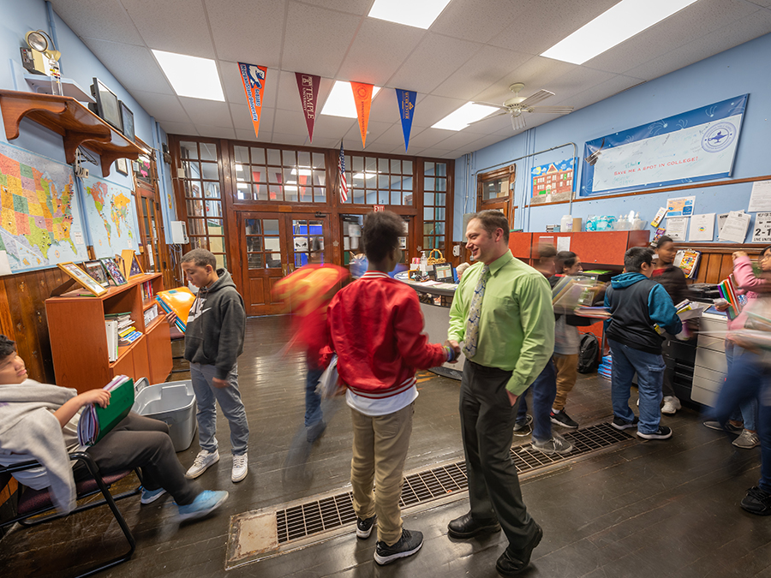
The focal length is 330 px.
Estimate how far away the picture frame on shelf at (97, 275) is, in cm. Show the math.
Edges: (90, 260), (103, 287)
Actual span ≈ 24.0 cm
Apparent span = √((103 − 90)² + (287 − 260)²) = 30 px
Depth = focal length × actual span / apparent span = 330 × 24.0 / 30 = 264.0 cm
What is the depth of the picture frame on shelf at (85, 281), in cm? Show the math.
Edges: (62, 262), (103, 294)
Actual span ≈ 36.3 cm
Apparent span = √((103 − 62)² + (294 − 262)²) = 52 px
Depth = focal length × actual span / apparent span = 330 × 36.3 / 52 = 230.4 cm
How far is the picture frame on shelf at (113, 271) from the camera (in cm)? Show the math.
Edges: (105, 257), (122, 285)
Actual span ≈ 27.1 cm
Apparent span = √((122 − 105)² + (285 − 257)²) = 33 px
Depth = focal length × actual span / apparent span = 330 × 27.1 / 33 = 271.0 cm
